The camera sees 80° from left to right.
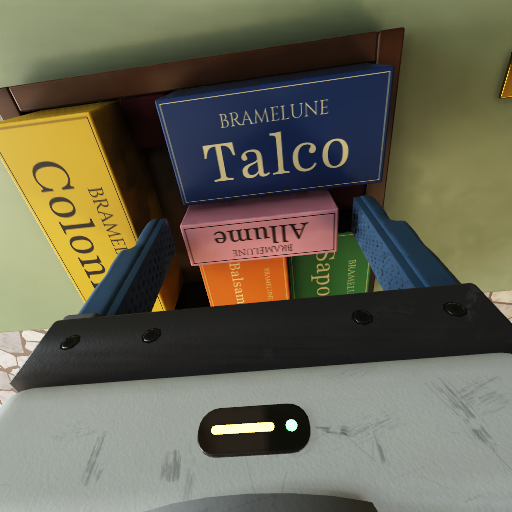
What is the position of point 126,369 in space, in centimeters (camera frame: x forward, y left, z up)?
(6.6, 2.8, -2.5)

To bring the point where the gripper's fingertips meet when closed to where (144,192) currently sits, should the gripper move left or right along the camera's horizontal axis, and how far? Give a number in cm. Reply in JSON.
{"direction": "left", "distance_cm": 6.8}

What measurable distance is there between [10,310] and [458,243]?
0.39 meters

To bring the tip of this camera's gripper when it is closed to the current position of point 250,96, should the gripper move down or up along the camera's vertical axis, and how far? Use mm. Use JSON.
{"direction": "up", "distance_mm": 52}

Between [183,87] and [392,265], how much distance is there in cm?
13.0

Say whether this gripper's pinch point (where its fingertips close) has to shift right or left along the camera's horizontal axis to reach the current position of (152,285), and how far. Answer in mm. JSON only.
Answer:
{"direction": "left", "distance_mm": 48}

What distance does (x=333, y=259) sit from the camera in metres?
0.18

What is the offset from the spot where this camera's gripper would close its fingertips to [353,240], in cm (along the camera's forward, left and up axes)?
(1.2, -5.4, -0.8)

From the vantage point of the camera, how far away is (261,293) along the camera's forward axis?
0.605 ft

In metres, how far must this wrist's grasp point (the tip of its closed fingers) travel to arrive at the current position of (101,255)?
0.09

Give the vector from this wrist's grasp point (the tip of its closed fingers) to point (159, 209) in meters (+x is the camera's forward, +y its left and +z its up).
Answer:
(0.037, 0.066, 0.014)

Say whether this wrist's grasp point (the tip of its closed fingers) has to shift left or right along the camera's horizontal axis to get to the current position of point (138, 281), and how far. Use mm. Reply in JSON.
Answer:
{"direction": "left", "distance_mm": 49}

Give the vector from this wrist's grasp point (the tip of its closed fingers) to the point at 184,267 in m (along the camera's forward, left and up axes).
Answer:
(0.068, 0.057, -0.026)

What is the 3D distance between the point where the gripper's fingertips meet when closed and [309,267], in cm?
4.5

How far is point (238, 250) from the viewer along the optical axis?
15.3 cm

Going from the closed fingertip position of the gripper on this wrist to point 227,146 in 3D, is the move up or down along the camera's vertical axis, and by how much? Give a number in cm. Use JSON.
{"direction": "up", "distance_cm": 3.4}

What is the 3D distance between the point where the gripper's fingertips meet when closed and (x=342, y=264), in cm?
5.9

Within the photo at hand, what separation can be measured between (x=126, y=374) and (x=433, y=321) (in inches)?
2.67

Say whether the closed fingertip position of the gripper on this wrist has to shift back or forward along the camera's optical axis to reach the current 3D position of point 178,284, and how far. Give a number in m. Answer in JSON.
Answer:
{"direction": "forward", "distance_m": 0.060}

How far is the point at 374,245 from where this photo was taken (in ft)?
0.42
